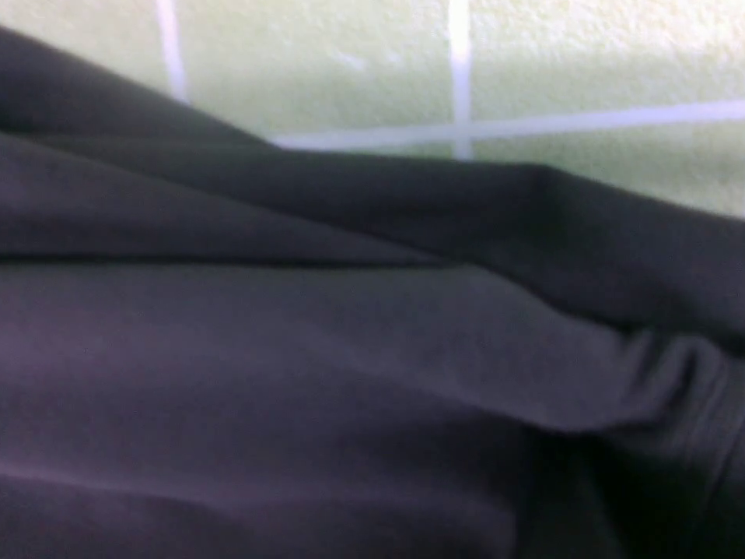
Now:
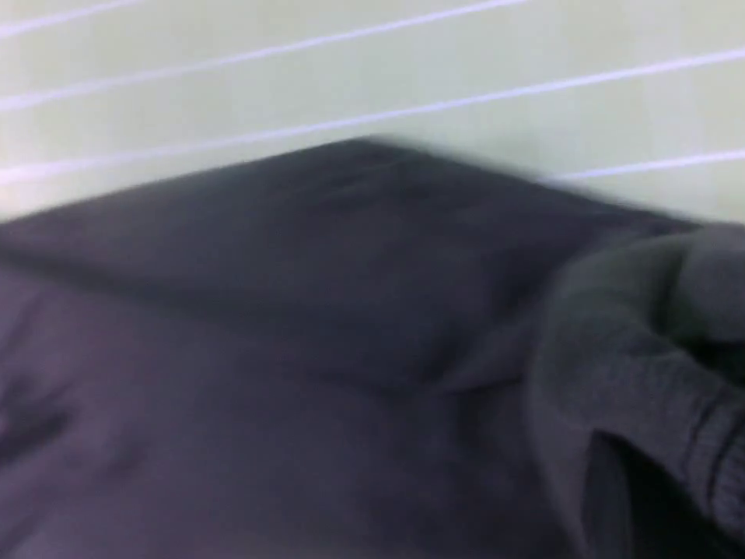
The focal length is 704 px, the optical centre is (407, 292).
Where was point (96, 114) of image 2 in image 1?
out of view
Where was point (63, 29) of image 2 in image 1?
out of view
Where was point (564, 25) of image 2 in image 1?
out of view
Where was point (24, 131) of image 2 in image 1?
out of view
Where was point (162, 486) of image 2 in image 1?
out of view
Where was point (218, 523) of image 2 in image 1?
out of view
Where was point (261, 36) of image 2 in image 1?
out of view
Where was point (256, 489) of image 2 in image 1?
out of view
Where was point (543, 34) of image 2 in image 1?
out of view
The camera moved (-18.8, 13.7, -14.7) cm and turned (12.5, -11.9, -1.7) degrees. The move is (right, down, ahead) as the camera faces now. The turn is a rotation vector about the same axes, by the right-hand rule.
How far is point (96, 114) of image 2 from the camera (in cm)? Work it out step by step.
In image 1: out of view, so can't triangulate
Estimated depth: about 37.9 cm
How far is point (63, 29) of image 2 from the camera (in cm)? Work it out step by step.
In image 1: out of view, so can't triangulate
Estimated depth: about 37.8 cm
